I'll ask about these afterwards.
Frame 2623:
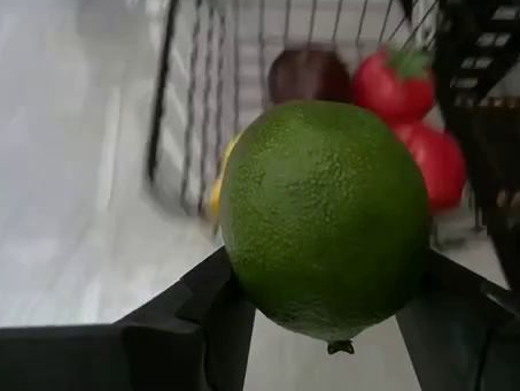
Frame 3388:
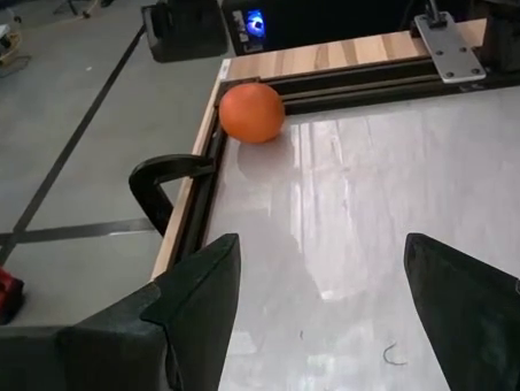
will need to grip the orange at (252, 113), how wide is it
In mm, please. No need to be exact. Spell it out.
Seventy-eight millimetres

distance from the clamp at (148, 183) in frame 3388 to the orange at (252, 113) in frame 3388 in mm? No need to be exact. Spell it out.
One hundred forty-one millimetres

